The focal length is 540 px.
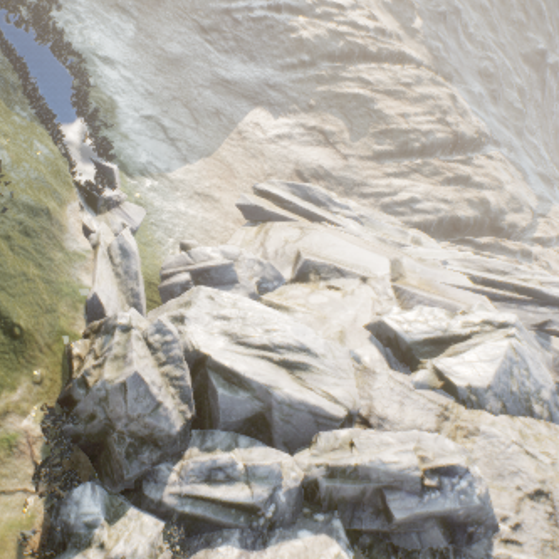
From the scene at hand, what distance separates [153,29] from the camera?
29.6 m

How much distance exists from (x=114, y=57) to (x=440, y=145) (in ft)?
91.3

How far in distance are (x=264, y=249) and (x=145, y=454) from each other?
13.1 meters

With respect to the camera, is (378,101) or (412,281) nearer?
(412,281)

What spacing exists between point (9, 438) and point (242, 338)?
7.34 metres

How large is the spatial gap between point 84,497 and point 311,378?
25.0 feet

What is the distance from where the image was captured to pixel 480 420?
1790 cm

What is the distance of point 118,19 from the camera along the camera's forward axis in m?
27.5

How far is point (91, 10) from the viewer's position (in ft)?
84.4

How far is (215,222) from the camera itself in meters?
25.4

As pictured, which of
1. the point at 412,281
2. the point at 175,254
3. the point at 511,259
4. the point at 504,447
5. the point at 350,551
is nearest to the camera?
the point at 350,551

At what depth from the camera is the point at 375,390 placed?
17999 millimetres

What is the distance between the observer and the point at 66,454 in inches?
506

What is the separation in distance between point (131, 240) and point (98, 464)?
25.5ft

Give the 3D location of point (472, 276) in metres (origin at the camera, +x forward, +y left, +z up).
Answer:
(27.04, -8.76, 0.44)

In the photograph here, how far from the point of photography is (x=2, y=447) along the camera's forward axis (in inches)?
445

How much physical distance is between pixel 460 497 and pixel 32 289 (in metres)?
11.5

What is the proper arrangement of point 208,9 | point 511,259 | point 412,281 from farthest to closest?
point 511,259, point 208,9, point 412,281

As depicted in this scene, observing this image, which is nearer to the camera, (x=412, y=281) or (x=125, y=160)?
(x=125, y=160)

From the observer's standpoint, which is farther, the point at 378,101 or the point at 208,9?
the point at 378,101

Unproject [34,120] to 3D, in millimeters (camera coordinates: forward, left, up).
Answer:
(18141, 9065, 5853)

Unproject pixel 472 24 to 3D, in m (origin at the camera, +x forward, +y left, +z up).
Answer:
(69.28, -24.89, 33.33)

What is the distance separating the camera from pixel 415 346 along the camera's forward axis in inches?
789
